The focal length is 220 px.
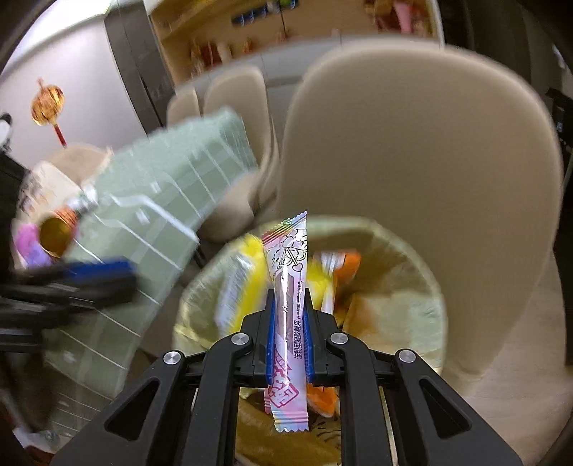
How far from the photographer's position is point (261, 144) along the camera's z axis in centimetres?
80.8

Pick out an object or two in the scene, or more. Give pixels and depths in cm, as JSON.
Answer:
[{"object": "long pink sachet", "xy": [288, 308], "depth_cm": 9.7}]

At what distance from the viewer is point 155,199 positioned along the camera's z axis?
233 millimetres

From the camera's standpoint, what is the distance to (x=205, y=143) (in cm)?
33.5

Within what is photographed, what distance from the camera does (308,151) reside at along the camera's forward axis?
0.280 m

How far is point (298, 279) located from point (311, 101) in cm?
24.7

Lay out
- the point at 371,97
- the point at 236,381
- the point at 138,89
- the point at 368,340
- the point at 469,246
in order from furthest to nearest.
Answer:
the point at 138,89, the point at 371,97, the point at 469,246, the point at 368,340, the point at 236,381

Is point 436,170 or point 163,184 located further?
point 163,184

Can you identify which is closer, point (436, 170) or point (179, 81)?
point (436, 170)

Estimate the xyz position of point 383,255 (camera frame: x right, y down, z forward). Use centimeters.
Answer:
(8.4, 1.2, 17.9)

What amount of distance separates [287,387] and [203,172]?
317 mm

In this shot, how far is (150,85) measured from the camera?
1.260m

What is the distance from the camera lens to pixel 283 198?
0.344 m

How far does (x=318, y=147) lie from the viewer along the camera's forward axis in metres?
0.268

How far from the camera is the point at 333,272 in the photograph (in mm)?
163

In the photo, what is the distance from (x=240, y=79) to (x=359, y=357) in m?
0.994

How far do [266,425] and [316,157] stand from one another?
0.949ft

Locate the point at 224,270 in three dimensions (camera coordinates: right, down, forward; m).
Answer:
(-0.058, 0.027, 0.199)
